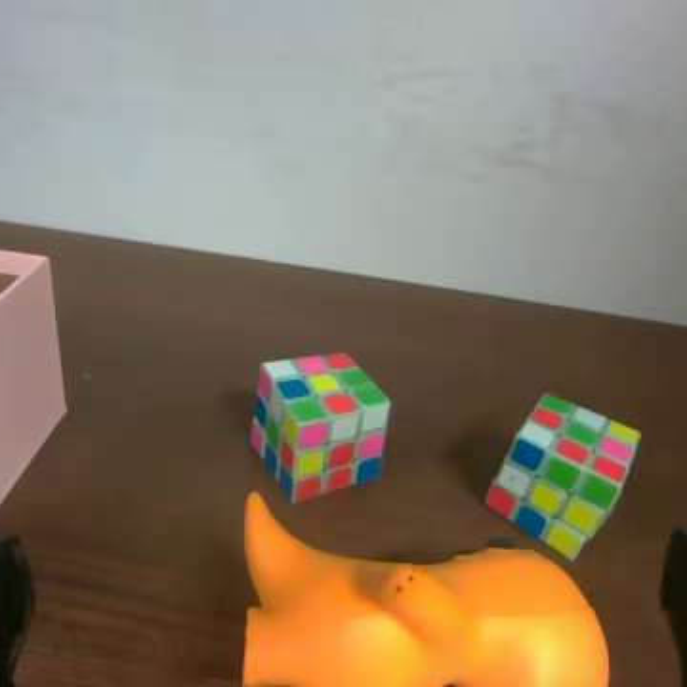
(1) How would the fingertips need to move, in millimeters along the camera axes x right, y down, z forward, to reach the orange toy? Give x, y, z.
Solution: [53, 65, 124]
